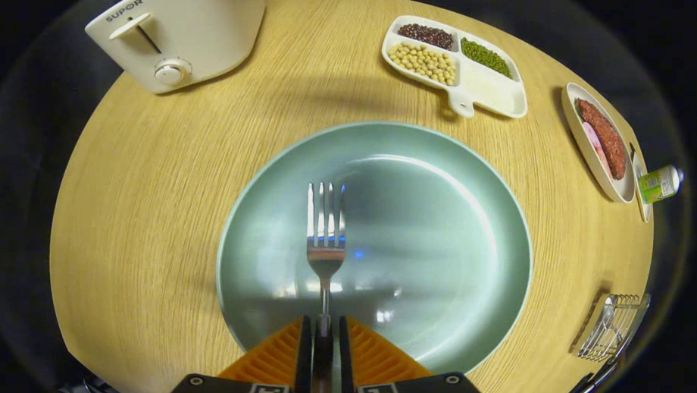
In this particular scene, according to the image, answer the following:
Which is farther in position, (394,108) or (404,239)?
(394,108)

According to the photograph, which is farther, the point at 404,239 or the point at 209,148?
the point at 209,148

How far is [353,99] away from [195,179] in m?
0.156

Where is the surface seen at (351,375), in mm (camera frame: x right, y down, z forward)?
(3, 79, 72)

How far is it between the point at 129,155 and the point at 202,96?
109mm

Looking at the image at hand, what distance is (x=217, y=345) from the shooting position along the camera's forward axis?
0.146 m

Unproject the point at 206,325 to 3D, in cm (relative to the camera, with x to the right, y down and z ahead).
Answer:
(-11.4, 11.8, 15.0)

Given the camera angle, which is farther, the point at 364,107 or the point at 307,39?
the point at 307,39

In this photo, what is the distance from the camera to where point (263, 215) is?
15.7 centimetres

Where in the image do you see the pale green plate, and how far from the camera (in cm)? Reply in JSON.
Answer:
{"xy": [441, 239], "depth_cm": 16.5}

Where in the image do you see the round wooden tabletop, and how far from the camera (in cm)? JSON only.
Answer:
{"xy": [154, 186], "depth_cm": 17.9}

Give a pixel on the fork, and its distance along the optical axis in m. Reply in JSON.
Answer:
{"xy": [326, 239], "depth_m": 0.159}

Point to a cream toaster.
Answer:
(180, 20)

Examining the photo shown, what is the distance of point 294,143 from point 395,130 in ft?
0.223

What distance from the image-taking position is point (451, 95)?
0.615 feet

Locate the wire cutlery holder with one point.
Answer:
(611, 326)

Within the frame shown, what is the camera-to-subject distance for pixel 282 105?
200 mm

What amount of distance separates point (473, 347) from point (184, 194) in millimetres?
270

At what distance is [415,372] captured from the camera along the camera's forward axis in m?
0.072

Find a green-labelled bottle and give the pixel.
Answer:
(660, 183)

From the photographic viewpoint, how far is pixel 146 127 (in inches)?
7.70

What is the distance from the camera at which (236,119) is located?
0.643 ft

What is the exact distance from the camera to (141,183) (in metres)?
0.179
